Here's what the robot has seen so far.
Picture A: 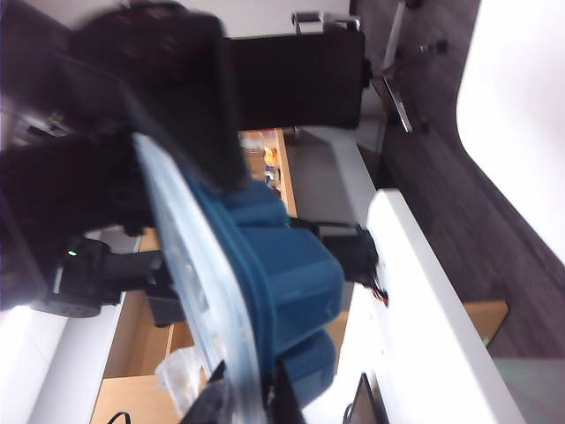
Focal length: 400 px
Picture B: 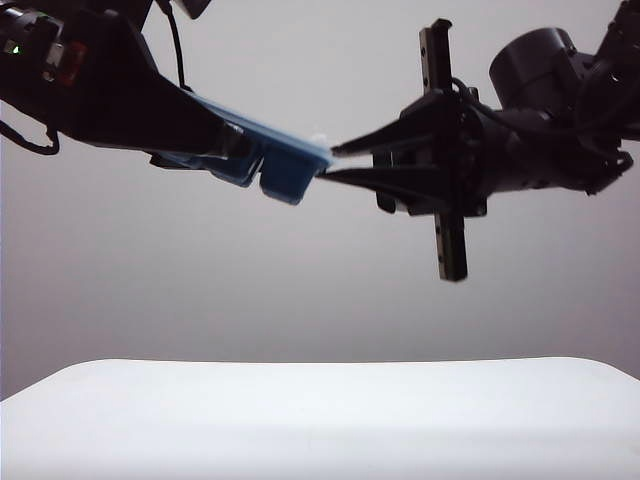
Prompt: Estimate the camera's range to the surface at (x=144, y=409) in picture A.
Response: approximately 2.37 m

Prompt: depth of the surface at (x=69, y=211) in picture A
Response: approximately 0.18 m

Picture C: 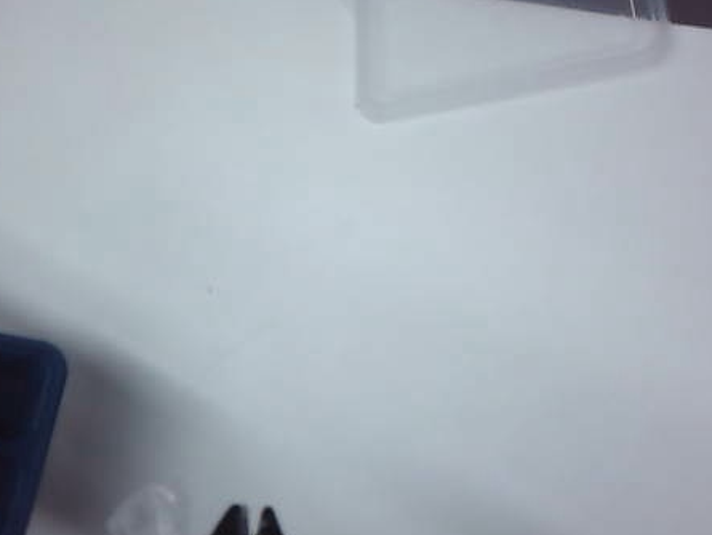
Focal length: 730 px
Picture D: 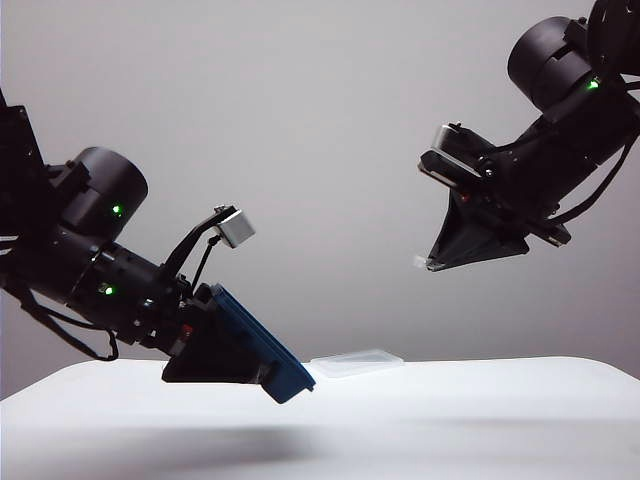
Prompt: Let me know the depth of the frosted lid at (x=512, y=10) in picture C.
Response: approximately 0.30 m

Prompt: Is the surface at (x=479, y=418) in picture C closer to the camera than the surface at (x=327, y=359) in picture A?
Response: no

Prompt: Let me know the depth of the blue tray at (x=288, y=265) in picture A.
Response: approximately 0.11 m

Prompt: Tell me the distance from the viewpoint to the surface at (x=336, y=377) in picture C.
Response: approximately 0.27 m

